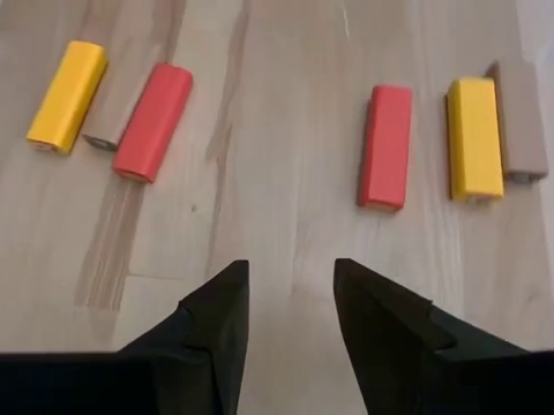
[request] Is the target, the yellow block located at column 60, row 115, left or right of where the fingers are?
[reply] left
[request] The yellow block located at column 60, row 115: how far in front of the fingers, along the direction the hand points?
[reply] 13.9 cm
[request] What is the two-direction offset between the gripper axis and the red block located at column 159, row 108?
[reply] left by 7.1 cm, up by 3.3 cm
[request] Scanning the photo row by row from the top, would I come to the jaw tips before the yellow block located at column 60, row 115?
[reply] no
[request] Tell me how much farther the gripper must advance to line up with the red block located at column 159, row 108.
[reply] 13.8 cm
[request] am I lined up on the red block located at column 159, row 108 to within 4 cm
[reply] no
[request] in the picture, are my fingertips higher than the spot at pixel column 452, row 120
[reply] no
